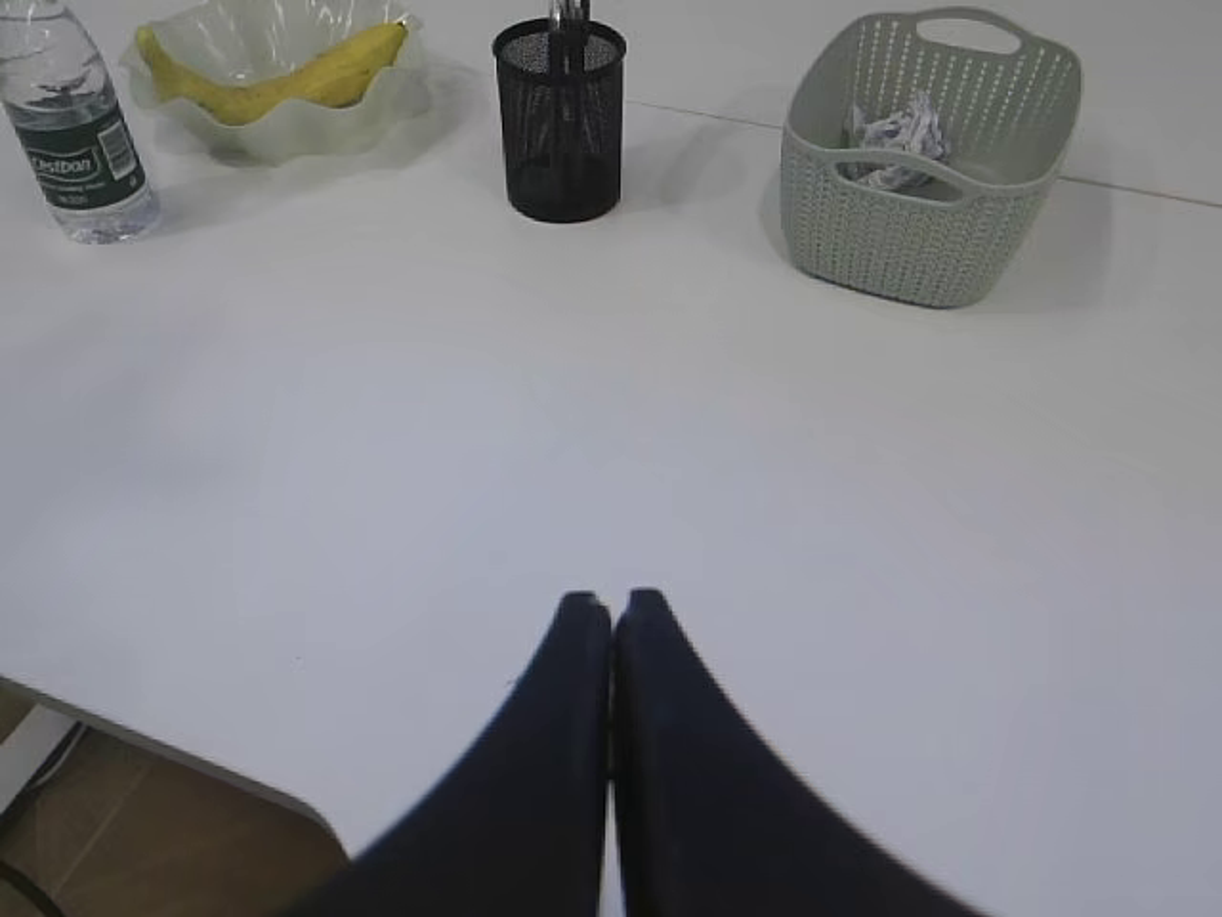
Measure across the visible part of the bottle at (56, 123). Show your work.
True size ≈ 5.9 cm
Edges: (20, 140), (114, 98)
Size in the image = √((114 - 20)² + (140 - 98)²) = 103 px
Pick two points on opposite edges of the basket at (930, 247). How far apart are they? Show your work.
True size ≈ 15.7 cm
Edges: (791, 106), (1046, 192)
Size in the image = √((1046 - 791)² + (192 - 106)²) = 269 px
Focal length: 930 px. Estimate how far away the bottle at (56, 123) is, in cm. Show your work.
Depth = focal length × true size / size in the image = 930 × 5.9 / 103 = 53.3 cm
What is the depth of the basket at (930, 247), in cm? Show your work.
Depth = focal length × true size / size in the image = 930 × 15.7 / 269 = 54.3 cm
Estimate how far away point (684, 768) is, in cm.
7.8
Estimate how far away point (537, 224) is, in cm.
61.8
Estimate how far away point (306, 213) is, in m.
0.628
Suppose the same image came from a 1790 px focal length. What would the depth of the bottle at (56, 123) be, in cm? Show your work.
Depth = focal length × true size / size in the image = 1790 × 5.9 / 103 = 102.5 cm
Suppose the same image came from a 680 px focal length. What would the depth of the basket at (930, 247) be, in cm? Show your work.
Depth = focal length × true size / size in the image = 680 × 15.7 / 269 = 39.7 cm
